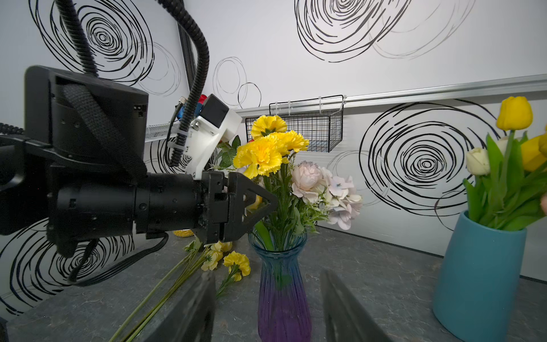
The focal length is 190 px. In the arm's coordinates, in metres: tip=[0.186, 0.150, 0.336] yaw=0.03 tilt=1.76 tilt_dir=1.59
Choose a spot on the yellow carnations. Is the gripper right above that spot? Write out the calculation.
Yellow carnations: pixel (266, 151)
Going straight down, the gripper lands: below the picture
Error right in the picture ≈ -0.002 m
Error up in the picture ≈ 0.158 m
Picture right, in the arm's axes = (cos(yaw), sin(yaw)) = (cos(0.03), sin(0.03)) = (1.000, 0.030)
Picture up, in the arm's axes = (-sin(yaw), cos(yaw)) = (-0.030, 1.000)
Move = error right × picture right + error up × picture up = -0.002 × (1.000, 0.030) + 0.158 × (-0.030, 1.000) = (-0.007, 0.158) m
New position = tip + move = (0.186, 0.150) + (-0.007, 0.158) = (0.179, 0.308) m
Distance to move = √((-0.007)² + 0.158²) = 0.158 m
Lined up (within 0.02 m)? 0.158 ≥ 0.02, so no
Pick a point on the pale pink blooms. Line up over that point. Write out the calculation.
Pale pink blooms: pixel (308, 177)
Going straight down, the gripper lands: below the picture
Error right in the picture ≈ 0.056 m
Error up in the picture ≈ 0.192 m
Picture right, in the arm's axes = (cos(yaw), sin(yaw)) = (cos(0.03), sin(0.03)) = (1.000, 0.030)
Picture up, in the arm's axes = (-sin(yaw), cos(yaw)) = (-0.030, 1.000)
Move = error right × picture right + error up × picture up = 0.056 × (1.000, 0.030) + 0.192 × (-0.030, 1.000) = (0.050, 0.194) m
New position = tip + move = (0.186, 0.150) + (0.050, 0.194) = (0.236, 0.344) m
Distance to move = √(0.050² + 0.194²) = 0.200 m
Lined up already (within 0.02 m)? 0.200 ≥ 0.02, so no
